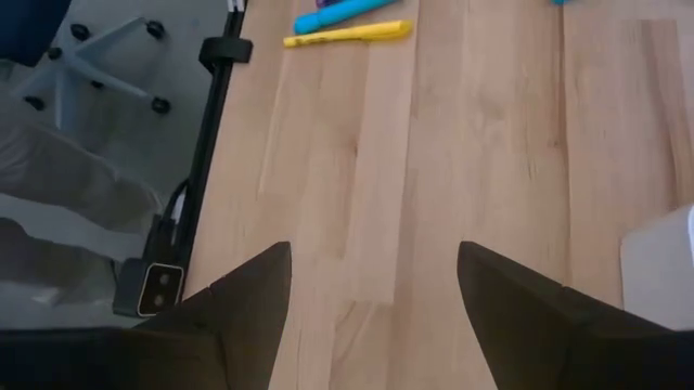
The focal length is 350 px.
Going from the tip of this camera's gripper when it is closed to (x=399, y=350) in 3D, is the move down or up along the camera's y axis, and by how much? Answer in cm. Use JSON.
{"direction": "down", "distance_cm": 10.7}

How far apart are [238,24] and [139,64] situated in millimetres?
1337

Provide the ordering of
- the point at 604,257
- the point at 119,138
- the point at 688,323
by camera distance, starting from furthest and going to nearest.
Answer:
the point at 119,138
the point at 604,257
the point at 688,323

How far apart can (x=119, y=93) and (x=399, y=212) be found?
154.9cm

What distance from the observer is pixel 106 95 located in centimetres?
144.3

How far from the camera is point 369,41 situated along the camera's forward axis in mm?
368

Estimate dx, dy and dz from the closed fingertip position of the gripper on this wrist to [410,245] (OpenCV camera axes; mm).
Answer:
(47, 24, 197)

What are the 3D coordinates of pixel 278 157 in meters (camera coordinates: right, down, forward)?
(-0.066, -0.039, 0.350)

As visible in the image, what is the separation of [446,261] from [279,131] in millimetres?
204

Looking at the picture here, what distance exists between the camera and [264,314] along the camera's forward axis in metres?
0.077

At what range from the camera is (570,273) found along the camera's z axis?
280 millimetres

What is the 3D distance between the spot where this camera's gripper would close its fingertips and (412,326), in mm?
206

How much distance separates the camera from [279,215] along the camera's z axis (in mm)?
333

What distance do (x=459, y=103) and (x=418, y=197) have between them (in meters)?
0.101

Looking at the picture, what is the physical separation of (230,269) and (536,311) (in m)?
0.299

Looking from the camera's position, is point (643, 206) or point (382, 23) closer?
point (643, 206)

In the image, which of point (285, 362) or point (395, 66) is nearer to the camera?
point (285, 362)

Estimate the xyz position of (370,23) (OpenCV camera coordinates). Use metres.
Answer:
(0.028, -0.187, 0.376)

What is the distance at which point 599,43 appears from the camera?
32.6 centimetres

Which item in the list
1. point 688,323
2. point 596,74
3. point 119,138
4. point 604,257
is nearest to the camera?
point 688,323

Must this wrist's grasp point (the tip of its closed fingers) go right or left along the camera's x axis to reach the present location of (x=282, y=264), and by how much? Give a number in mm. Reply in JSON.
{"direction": "left", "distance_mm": 26}

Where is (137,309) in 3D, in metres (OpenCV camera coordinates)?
(-0.164, 0.090, 0.276)

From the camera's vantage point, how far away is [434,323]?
0.287 m

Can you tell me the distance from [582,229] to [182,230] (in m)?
0.360

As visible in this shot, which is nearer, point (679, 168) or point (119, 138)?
point (679, 168)

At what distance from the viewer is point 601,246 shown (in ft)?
0.923

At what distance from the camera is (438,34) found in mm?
358
